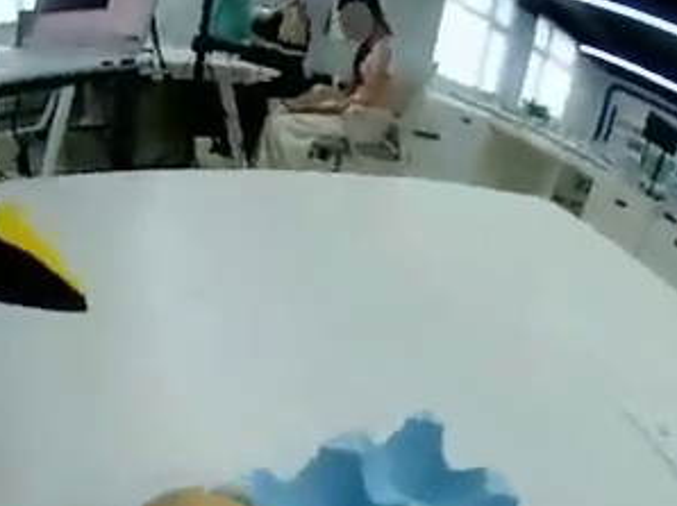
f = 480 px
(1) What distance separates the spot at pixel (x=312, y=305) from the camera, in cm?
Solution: About 31.8 cm.
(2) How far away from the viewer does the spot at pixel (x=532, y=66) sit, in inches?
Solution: Depth: 217.0 in.
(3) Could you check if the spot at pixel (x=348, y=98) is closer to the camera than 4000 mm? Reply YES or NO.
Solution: YES
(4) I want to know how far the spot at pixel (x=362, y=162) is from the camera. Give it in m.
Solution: It's roughly 2.231 m from the lens.
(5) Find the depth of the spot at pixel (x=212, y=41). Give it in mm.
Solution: 1535 mm, roughly.
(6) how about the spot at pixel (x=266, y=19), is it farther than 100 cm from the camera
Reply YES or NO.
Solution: YES
